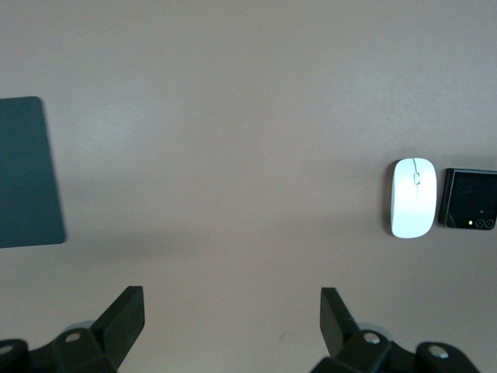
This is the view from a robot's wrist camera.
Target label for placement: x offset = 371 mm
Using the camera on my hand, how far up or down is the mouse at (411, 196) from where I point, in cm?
up by 3cm
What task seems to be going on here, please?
Unclear; the open gripper is above a surface.
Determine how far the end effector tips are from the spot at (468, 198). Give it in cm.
roughly 40cm
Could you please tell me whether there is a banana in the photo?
No, there is no banana in the photo.
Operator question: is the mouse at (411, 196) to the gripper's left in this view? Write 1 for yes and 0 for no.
0
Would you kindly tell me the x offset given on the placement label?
The x offset given is 371 mm.
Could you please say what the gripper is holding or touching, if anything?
Nothing; it is empty.
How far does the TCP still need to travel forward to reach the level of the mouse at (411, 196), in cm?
roughly 24cm
